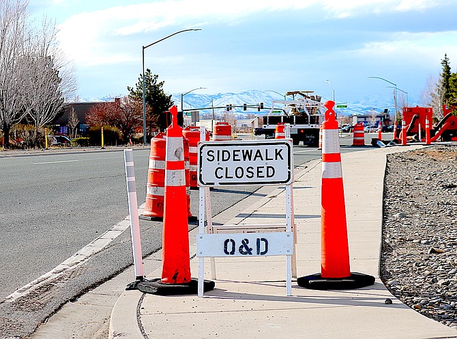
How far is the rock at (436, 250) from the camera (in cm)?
696.5
